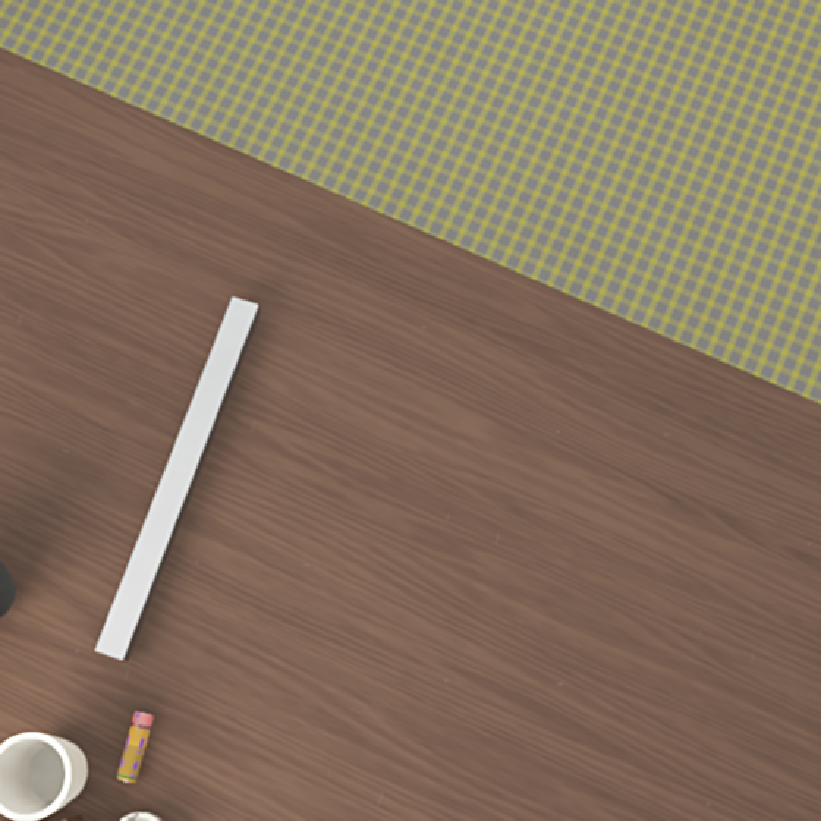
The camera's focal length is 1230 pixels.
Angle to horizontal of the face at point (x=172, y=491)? 0 degrees
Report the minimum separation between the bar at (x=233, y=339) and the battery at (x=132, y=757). 39 mm
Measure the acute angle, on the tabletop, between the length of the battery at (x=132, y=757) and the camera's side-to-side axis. 77 degrees
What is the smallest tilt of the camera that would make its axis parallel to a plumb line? 14 degrees
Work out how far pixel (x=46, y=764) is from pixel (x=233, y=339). 355 mm
